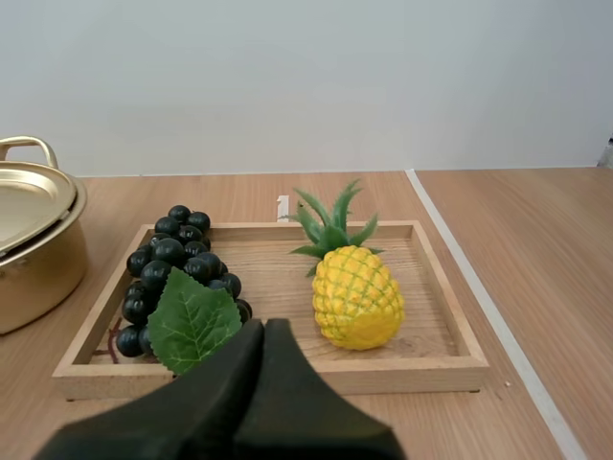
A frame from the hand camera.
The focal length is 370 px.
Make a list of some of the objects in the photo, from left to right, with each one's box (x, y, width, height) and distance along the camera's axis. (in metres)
- gold metal pot: [0, 137, 87, 197]; 0.261 m
- wooden tray: [53, 221, 435, 179]; 0.251 m
- yellow toy pineapple: [289, 180, 115, 170]; 0.215 m

